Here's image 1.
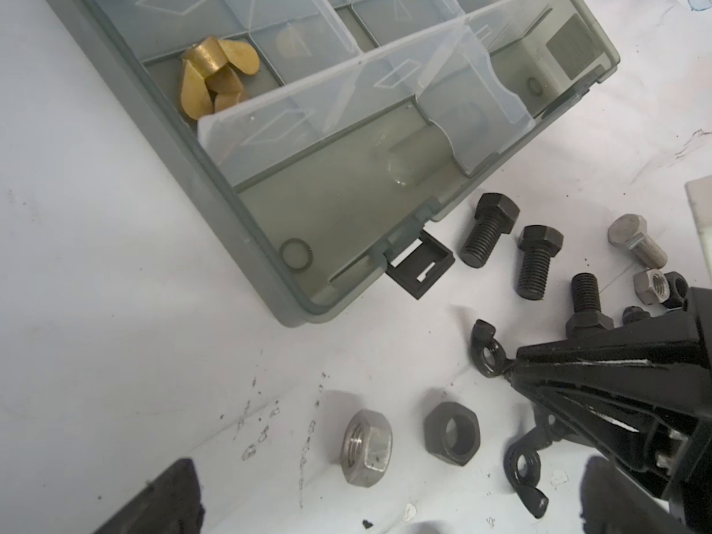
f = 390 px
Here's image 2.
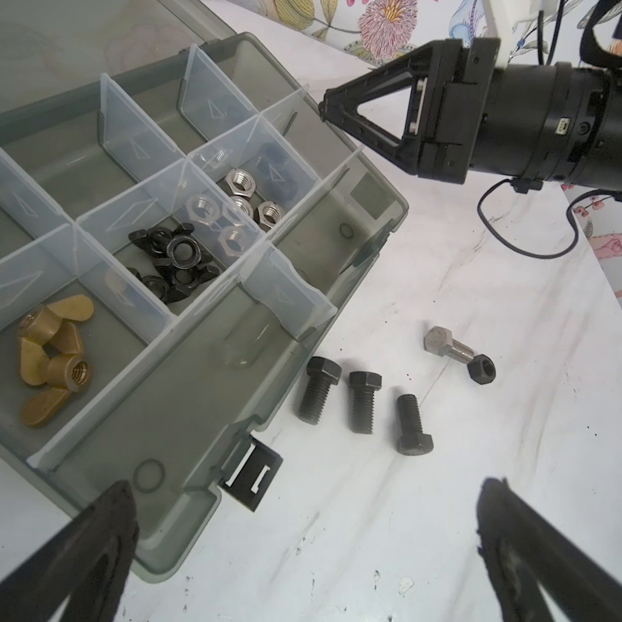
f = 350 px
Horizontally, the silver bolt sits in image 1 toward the right.
